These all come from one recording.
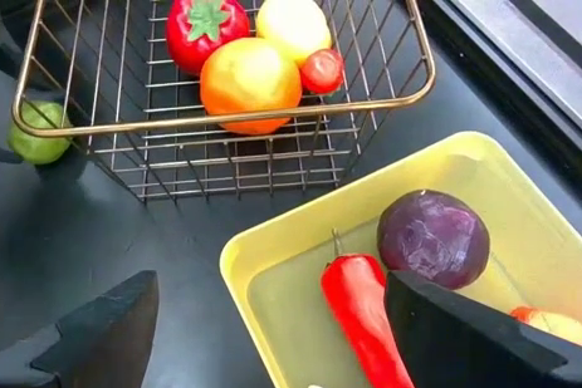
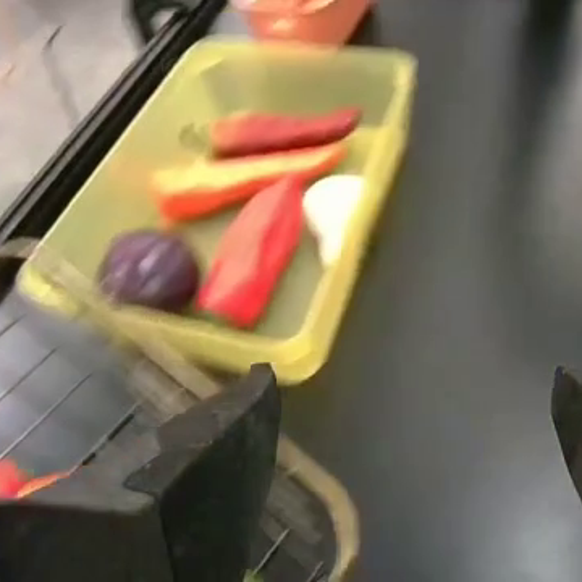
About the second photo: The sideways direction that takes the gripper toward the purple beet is left.
